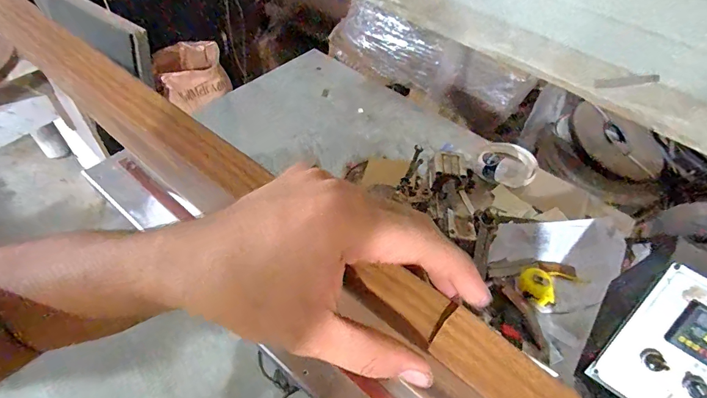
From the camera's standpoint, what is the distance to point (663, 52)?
94.8cm

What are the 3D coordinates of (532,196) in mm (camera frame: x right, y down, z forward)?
(464, -7, 980)

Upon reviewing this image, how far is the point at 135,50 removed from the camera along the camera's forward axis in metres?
1.715

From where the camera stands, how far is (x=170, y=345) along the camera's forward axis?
58.38 inches

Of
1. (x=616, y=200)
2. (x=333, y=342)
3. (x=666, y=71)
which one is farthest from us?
(x=616, y=200)

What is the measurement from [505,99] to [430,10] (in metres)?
0.526

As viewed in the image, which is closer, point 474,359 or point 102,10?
point 474,359

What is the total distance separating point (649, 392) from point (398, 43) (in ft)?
5.630

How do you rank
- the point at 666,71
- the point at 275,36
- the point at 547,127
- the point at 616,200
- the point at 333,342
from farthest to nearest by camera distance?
the point at 275,36, the point at 547,127, the point at 616,200, the point at 666,71, the point at 333,342

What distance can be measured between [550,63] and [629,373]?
869mm

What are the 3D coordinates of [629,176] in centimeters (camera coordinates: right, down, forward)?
(113.1, -9.1, 155.1)

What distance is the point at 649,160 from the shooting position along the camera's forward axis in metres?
1.489

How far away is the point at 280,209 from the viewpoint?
185 millimetres

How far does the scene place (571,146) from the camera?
175.1 cm

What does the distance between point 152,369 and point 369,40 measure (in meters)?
1.783

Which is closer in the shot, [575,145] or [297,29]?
[575,145]

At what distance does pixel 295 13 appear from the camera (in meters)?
2.152

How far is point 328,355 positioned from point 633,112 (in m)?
1.186

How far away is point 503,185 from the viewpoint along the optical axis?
3.226 feet

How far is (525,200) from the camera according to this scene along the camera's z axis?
0.970m

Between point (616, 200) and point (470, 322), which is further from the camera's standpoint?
point (616, 200)

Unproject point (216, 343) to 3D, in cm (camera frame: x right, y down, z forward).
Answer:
(-54.4, 57.6, 150.2)

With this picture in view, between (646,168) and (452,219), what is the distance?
3.857 feet
